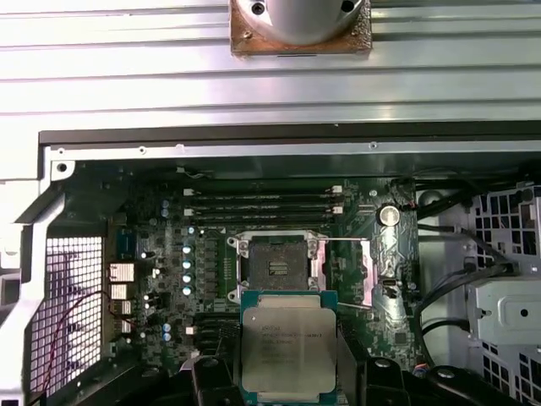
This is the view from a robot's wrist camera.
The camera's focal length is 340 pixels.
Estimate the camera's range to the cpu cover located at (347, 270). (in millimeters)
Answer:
340 mm
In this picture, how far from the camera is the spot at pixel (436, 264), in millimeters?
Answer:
352 mm
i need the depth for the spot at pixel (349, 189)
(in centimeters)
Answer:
34.5 cm
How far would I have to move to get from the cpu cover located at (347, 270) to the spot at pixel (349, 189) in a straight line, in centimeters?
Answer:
8.2 cm
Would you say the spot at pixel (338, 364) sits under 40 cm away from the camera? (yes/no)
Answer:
Yes
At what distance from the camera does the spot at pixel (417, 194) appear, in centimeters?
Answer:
36.2 cm
